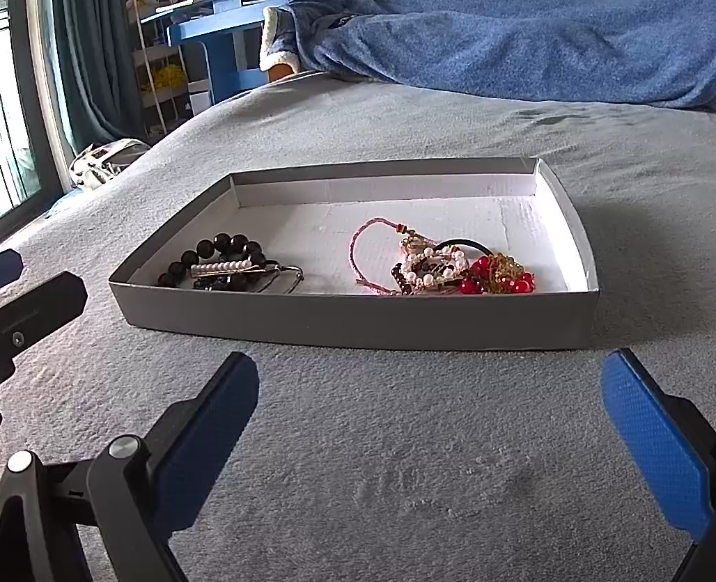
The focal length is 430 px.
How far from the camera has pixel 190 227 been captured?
1.119 feet

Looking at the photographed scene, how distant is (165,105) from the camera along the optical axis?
1946 mm

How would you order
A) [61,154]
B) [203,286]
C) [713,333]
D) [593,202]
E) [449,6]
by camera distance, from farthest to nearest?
[61,154] > [449,6] > [593,202] > [203,286] > [713,333]

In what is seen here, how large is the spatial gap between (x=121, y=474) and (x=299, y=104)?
33.37 inches

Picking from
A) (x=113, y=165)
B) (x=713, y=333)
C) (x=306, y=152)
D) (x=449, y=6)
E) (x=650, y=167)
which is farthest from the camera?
(x=113, y=165)

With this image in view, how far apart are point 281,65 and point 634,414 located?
1.145m

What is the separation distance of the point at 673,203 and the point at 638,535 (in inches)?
12.77

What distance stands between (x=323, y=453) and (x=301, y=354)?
0.066 metres

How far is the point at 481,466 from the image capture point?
158 millimetres

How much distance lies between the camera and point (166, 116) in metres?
1.981

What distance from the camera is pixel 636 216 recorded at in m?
0.303

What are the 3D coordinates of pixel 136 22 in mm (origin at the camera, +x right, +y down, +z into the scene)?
(-1197, -1282, 1649)

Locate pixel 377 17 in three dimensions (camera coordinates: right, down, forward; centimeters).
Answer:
(2.8, -70.7, 95.2)

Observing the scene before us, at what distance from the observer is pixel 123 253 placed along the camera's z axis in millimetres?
363

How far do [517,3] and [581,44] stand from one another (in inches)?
10.66

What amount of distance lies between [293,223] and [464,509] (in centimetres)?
27.5

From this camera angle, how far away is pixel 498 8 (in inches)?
35.48

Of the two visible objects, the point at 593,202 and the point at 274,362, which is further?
the point at 593,202

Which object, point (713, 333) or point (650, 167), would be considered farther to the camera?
point (650, 167)

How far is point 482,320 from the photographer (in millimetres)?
197

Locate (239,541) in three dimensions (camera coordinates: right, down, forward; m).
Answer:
(-0.049, 0.098, 0.143)

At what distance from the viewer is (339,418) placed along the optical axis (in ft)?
0.624

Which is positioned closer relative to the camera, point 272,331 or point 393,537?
point 393,537
